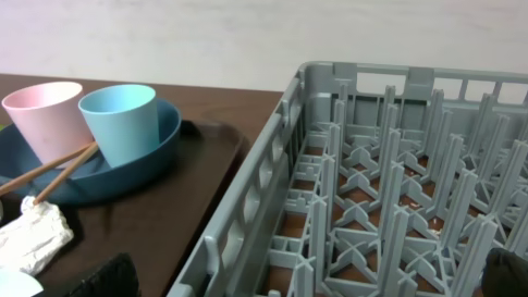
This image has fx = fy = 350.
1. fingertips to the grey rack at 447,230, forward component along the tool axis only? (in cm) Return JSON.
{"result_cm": 17.1}
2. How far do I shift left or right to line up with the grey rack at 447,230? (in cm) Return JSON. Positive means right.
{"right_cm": 12.2}
